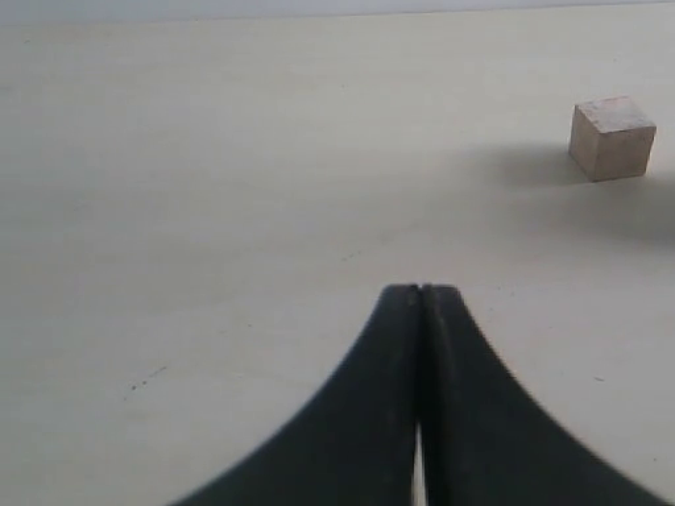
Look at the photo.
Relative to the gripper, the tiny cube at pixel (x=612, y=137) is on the right.
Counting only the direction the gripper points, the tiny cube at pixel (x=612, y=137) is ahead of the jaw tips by 29 cm.
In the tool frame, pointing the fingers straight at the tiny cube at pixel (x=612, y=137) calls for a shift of 12 cm to the right and 6 cm down.
